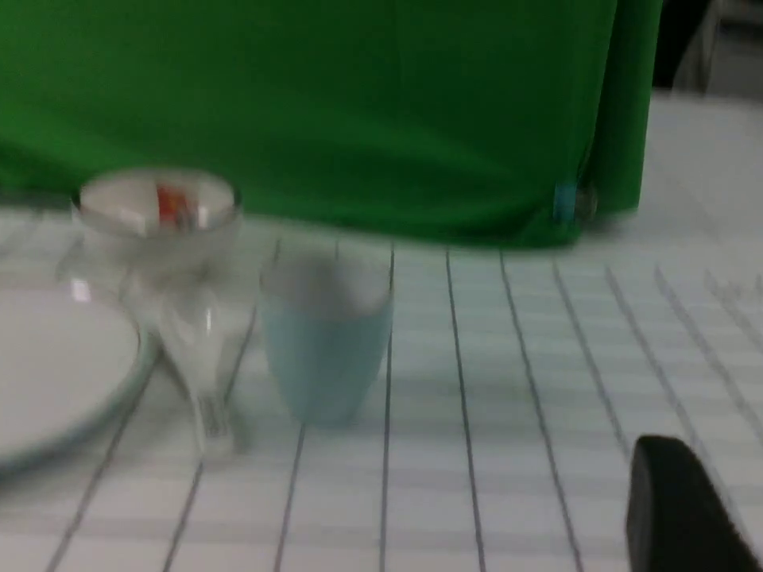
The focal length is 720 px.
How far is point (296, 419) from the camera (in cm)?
41.8
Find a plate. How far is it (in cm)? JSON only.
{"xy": [32, 374], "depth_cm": 41.3}
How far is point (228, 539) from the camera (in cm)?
33.9
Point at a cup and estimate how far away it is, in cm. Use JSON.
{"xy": [327, 349], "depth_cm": 37.9}
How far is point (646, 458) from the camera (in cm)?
10.0
